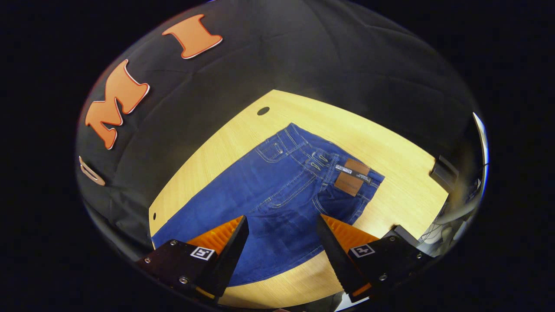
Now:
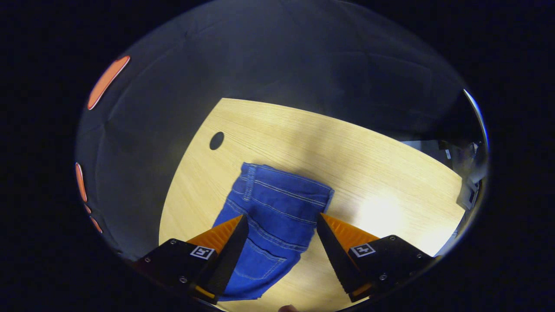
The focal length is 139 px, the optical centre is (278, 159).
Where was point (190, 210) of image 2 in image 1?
[223, 151]
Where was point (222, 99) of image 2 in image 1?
[273, 90]
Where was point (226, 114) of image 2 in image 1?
[274, 98]
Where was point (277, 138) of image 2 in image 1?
[304, 112]
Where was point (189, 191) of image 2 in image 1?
[228, 139]
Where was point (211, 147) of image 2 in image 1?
[258, 114]
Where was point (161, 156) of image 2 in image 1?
[216, 112]
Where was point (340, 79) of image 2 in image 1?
[365, 95]
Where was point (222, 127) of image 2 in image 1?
[269, 105]
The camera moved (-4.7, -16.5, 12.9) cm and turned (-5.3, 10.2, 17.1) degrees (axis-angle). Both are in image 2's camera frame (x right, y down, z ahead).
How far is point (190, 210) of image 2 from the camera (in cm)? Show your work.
In image 1: (223, 151)
Lens distortion: too large to triangulate
Depth by eye ≈ 30.7 cm
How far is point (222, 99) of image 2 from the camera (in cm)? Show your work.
In image 1: (273, 90)
Lens distortion: too large to triangulate
Depth by eye ≈ 44.2 cm
